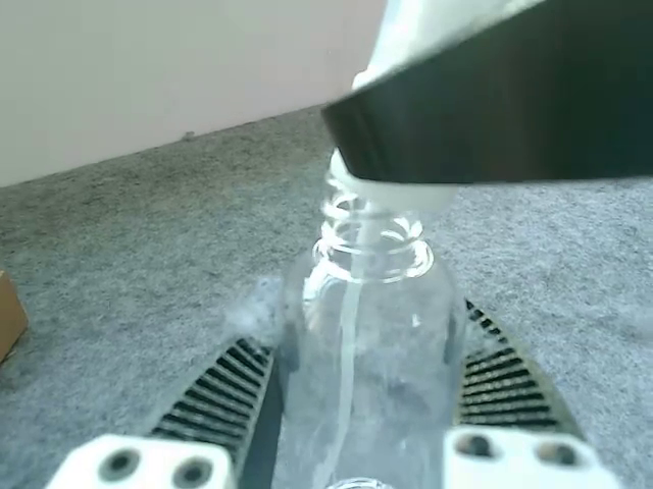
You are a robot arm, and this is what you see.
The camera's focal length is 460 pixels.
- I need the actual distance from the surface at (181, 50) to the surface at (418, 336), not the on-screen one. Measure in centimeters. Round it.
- about 39 centimeters
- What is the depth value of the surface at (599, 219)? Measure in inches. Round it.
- about 14 inches
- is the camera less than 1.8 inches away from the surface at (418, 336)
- nope
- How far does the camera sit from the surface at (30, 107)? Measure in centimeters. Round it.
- about 37 centimeters
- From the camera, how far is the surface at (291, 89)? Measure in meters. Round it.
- about 0.49 meters
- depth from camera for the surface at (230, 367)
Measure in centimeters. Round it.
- about 10 centimeters
